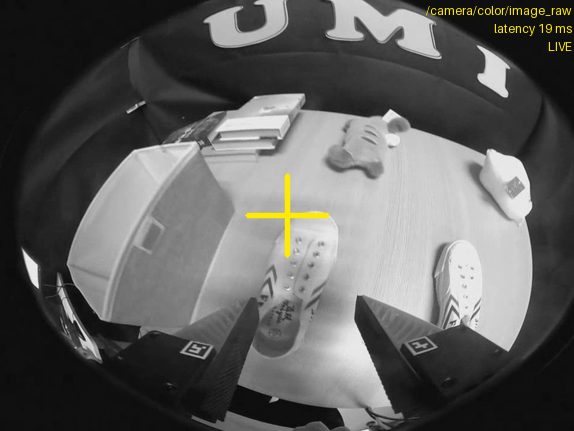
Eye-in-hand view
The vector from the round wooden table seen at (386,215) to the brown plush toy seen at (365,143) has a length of 17.4 centimeters.
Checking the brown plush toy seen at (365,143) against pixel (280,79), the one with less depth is the brown plush toy seen at (365,143).
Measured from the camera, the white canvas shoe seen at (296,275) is 21.4 centimeters away.
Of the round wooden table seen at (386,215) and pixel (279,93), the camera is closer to the round wooden table seen at (386,215).
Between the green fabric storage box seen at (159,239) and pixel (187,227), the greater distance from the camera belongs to pixel (187,227).
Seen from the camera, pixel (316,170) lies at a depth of 41.5 centimeters.
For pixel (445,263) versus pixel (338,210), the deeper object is pixel (338,210).
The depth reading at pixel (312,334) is 22.1 centimeters.
